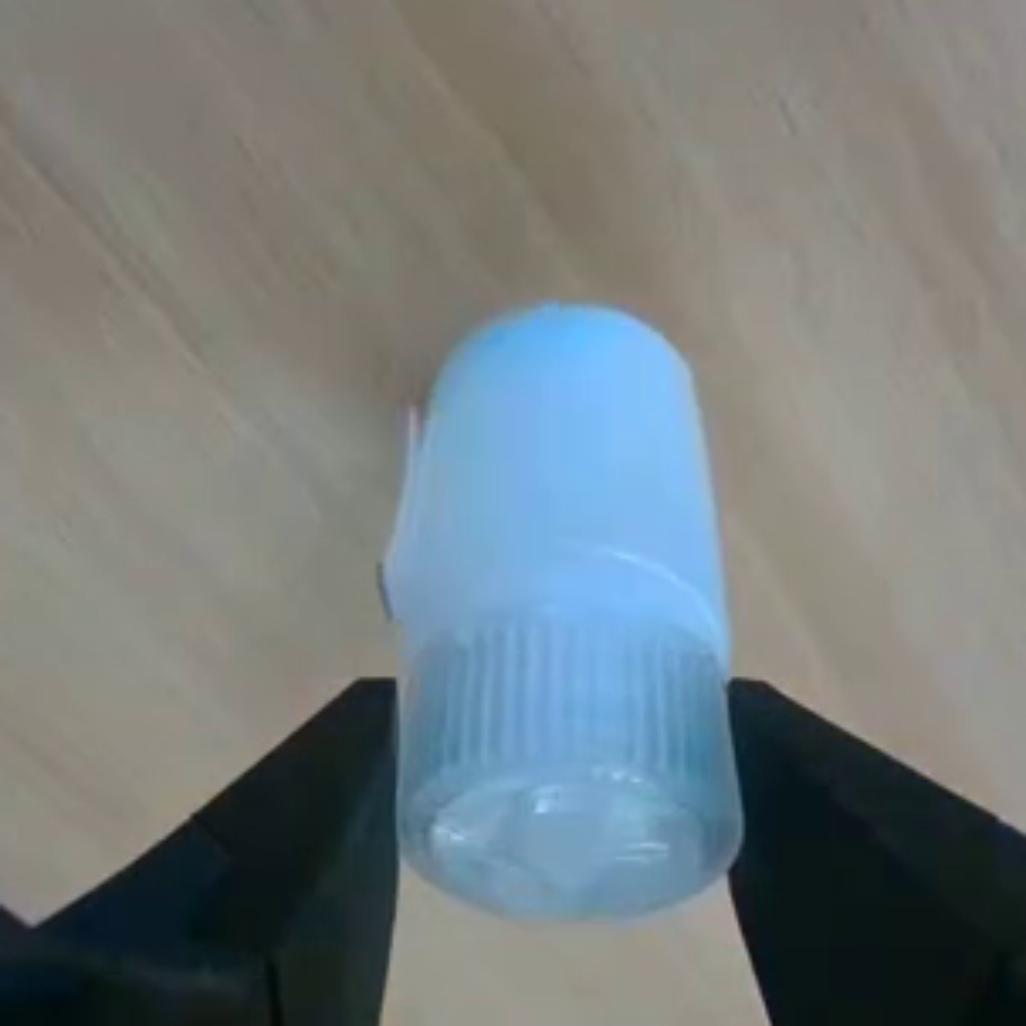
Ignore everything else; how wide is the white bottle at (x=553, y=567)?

3.2 cm

